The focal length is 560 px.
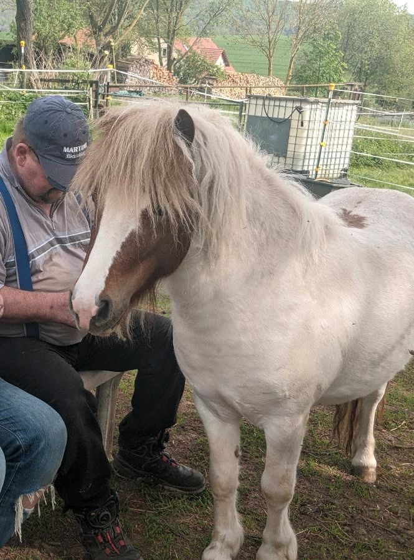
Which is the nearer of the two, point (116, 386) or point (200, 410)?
point (200, 410)

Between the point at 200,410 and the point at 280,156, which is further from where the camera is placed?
the point at 280,156

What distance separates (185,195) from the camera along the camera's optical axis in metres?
1.52

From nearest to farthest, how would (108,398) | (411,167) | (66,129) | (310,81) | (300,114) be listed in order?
(66,129)
(108,398)
(300,114)
(411,167)
(310,81)

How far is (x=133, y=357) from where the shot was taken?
2.46m

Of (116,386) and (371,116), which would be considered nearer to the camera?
(116,386)

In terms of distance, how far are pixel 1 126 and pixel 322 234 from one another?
35.4ft

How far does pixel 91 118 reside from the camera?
1.89 m

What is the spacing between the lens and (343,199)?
2932 millimetres

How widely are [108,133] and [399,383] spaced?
3143 mm

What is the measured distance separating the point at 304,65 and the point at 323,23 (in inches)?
114

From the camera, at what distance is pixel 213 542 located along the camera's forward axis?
7.69 feet

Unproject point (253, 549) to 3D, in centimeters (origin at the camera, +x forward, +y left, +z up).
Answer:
(244, -20, -118)

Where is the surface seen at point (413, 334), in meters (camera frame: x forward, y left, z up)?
(2.53, -0.93, -0.25)

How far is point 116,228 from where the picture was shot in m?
1.48

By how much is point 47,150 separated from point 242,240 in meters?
0.81

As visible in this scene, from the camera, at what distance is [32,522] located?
7.87 ft

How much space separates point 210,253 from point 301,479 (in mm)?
1705

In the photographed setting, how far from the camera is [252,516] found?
2615mm

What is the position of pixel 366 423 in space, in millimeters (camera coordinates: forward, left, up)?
(3049, -871, -783)

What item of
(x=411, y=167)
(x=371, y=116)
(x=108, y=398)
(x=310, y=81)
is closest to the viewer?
(x=108, y=398)

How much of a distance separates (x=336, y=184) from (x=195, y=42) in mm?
31751

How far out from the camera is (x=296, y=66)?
32156 mm
